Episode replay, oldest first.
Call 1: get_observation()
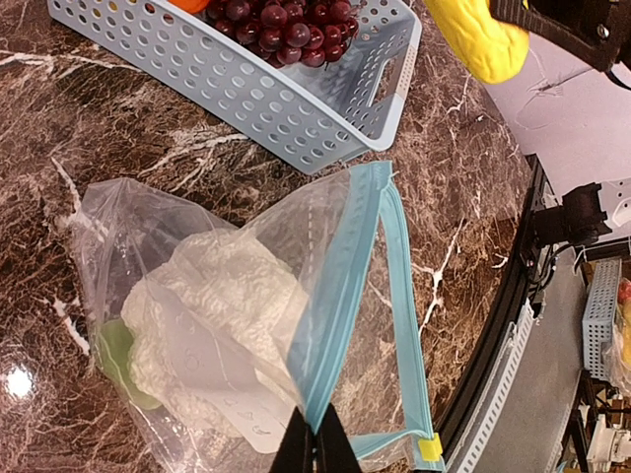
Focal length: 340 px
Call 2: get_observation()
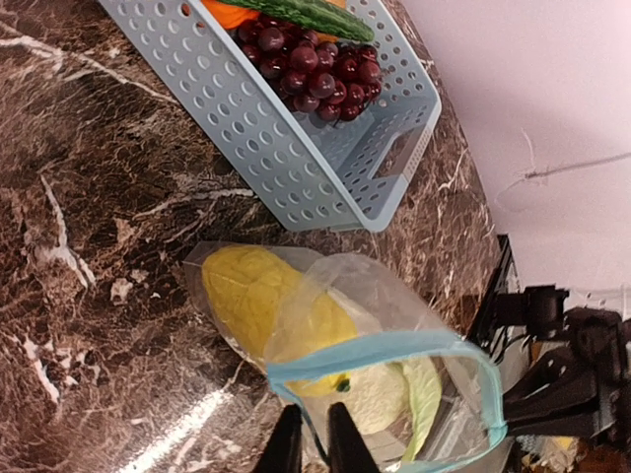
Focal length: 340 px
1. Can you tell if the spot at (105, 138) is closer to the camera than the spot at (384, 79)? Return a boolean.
True
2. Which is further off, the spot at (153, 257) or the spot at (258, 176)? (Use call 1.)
Probably the spot at (258, 176).
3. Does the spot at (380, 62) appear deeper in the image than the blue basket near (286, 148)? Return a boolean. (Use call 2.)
True
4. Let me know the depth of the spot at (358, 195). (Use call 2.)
That's 24.6 centimeters.
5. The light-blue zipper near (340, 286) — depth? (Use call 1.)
About 9.1 centimeters from the camera.
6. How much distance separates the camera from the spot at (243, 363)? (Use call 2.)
It's 22.6 centimeters away.
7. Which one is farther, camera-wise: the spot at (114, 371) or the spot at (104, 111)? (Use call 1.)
That would be the spot at (104, 111).
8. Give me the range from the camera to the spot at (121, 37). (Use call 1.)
Depth: 18.4 centimeters.
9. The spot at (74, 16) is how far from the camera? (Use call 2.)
I'd estimate 16.2 centimeters.
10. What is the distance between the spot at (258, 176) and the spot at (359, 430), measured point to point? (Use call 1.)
Around 22.2 centimeters.
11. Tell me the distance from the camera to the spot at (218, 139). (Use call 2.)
Its depth is about 22.0 centimeters.
